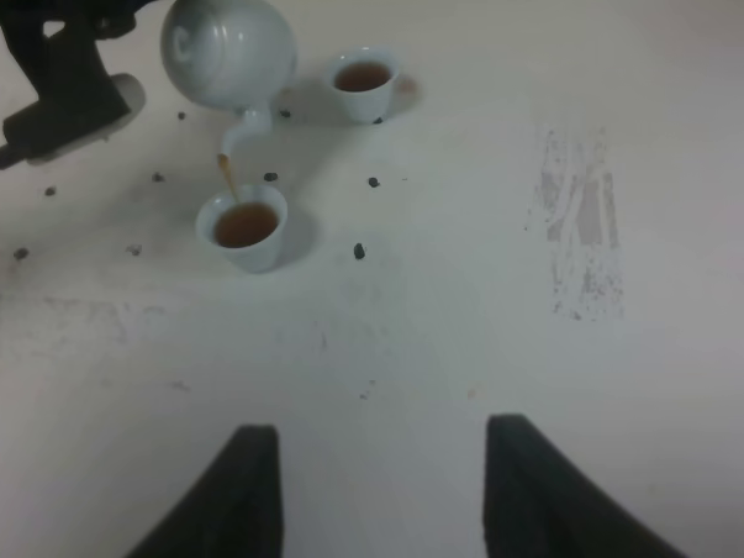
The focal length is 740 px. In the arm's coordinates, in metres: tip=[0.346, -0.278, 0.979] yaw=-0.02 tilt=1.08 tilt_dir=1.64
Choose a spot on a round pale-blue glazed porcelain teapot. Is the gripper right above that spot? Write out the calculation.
Round pale-blue glazed porcelain teapot: at (227, 41)
Spot straight below the gripper: below the image
Offset right in the image ≈ -0.090 m
Offset up in the image ≈ 0.306 m
Image right, in the arm's axes = (cos(yaw), sin(yaw)) = (cos(-0.02), sin(-0.02)) = (1.000, -0.020)
Image up, in the arm's axes = (-sin(yaw), cos(yaw)) = (0.020, 1.000)
Move = offset right * image right + offset up * image up = -0.090 * (1.000, -0.020) + 0.306 * (0.020, 1.000) = (-0.084, 0.308) m
New position = tip + move = (0.346, -0.278) + (-0.084, 0.308) = (0.262, 0.030) m
Distance to move = sqrt((-0.084)^2 + 0.308^2) = 0.319 m
Lined up (within 0.02 m)? 0.319 >= 0.02, so no
